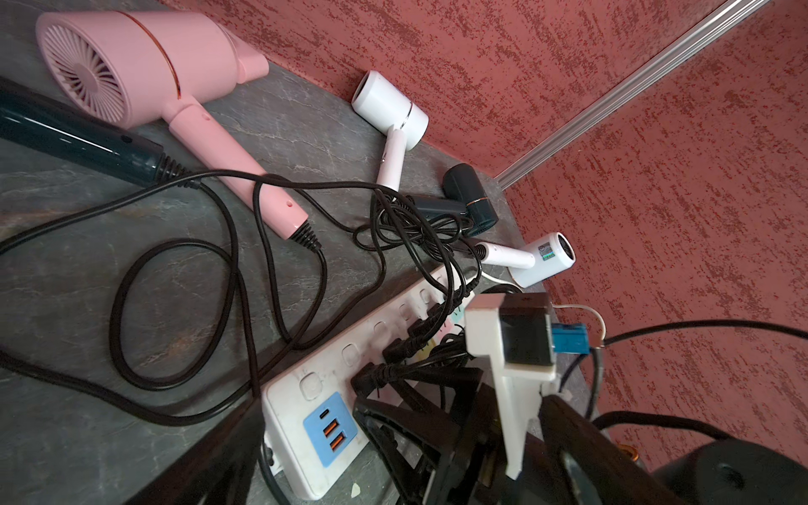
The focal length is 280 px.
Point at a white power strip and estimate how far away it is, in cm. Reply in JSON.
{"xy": [315, 439], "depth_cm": 19.8}
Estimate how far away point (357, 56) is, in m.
0.435
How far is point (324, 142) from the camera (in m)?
0.385
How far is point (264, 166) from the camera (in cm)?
30.4
